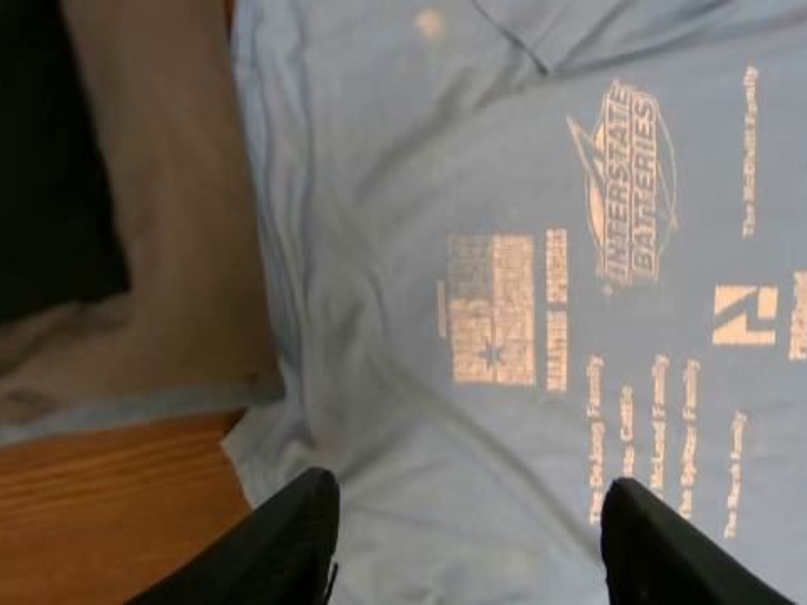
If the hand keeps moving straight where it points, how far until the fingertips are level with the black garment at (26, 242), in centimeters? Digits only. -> 13.0
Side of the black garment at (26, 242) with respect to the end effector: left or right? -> left
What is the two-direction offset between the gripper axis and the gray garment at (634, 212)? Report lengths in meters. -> 0.096 to the right, 0.023 down
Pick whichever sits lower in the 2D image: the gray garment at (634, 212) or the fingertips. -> the fingertips
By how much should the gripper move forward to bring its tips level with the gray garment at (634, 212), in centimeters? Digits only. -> 24.9
